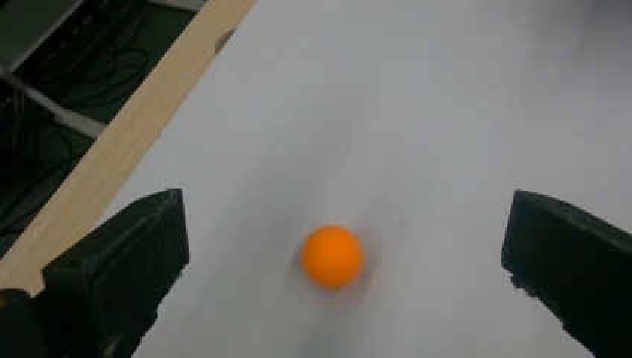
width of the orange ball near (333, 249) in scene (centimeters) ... 3.8
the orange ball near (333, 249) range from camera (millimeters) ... 205
